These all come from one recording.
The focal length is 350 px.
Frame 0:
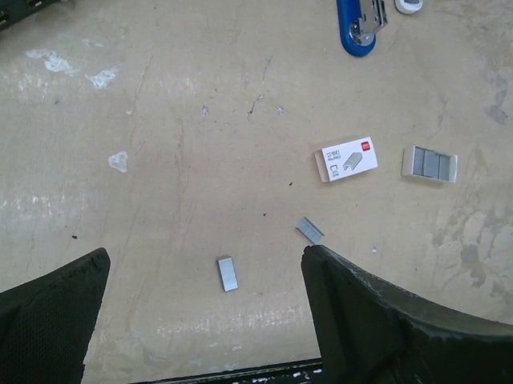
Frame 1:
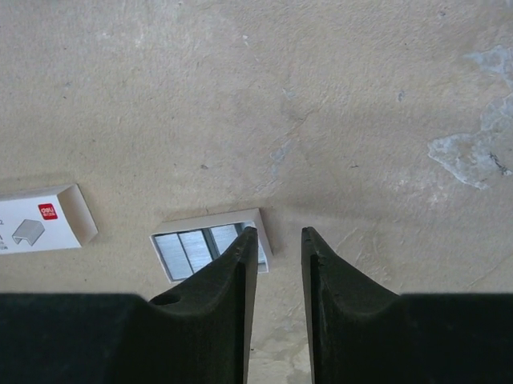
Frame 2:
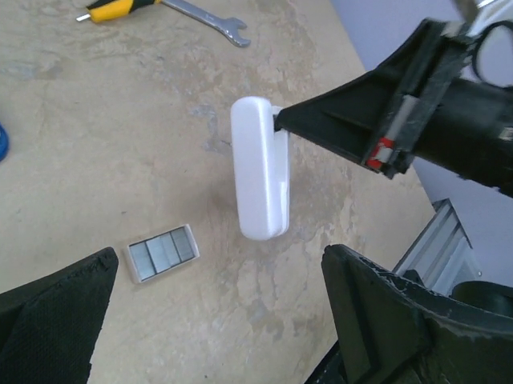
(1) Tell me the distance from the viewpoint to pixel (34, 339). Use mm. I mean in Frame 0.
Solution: Around 83 mm
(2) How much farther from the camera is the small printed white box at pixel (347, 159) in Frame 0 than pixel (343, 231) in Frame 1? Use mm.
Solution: 158 mm
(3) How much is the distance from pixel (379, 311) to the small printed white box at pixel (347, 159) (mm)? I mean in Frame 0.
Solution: Around 249 mm
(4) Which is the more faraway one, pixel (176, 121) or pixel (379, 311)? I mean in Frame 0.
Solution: Pixel (176, 121)
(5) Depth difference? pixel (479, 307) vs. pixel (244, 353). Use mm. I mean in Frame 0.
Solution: Around 91 mm
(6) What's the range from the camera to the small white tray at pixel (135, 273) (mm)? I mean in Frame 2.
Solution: Around 254 mm
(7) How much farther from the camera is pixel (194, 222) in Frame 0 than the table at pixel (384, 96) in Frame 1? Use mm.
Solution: 151 mm
